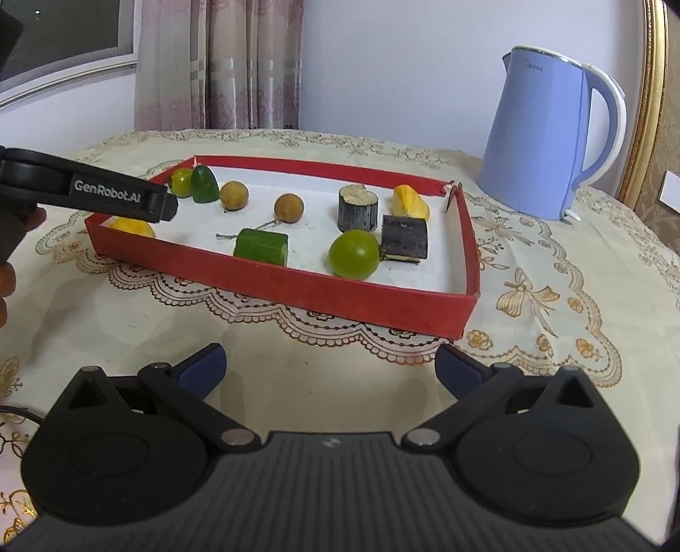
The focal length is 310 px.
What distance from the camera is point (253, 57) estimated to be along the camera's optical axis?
915 millimetres

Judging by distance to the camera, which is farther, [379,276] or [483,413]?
[379,276]

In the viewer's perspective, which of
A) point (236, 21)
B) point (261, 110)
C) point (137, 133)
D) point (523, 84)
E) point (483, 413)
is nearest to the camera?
point (483, 413)

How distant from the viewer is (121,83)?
2.567 ft

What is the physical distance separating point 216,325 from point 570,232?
1.420ft

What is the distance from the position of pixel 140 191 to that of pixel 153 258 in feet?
0.323

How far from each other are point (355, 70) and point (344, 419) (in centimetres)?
129.1

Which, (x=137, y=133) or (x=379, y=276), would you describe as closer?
(x=379, y=276)

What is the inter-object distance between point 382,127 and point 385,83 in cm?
18.1

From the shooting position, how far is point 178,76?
2.524ft

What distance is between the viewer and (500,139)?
14.55 inches

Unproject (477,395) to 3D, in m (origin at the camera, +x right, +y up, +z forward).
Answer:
(0.038, -0.033, 0.071)

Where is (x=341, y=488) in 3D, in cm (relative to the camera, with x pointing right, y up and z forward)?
(0.2, -3.7, 4.3)

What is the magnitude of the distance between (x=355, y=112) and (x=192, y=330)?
1.224 m

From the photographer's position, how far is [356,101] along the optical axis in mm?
1157

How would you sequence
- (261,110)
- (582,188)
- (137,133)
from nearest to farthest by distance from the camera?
(582,188), (137,133), (261,110)

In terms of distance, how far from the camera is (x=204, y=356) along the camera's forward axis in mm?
107

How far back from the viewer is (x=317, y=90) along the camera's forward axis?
1217 mm

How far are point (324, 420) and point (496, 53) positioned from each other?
1195mm

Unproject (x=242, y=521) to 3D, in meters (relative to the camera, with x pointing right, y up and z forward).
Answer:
(-0.013, -0.038, 0.035)

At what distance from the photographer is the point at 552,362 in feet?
0.550

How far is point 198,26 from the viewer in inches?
27.84
